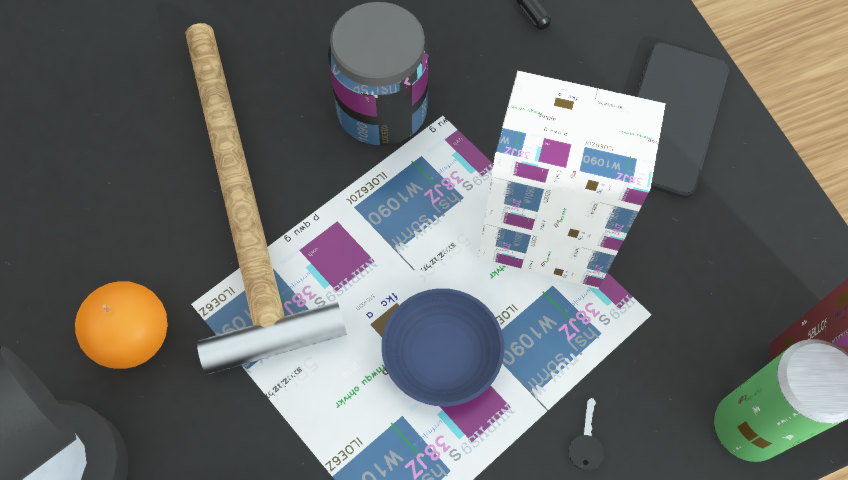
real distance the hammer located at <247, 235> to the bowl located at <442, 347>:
17.8 cm
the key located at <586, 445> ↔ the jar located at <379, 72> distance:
32.2 cm
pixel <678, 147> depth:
74.2 cm
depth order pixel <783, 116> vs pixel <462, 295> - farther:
pixel <783, 116>
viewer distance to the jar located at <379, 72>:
65.9 cm
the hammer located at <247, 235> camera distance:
68.4 cm
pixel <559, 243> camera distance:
63.9 cm
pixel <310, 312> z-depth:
65.8 cm
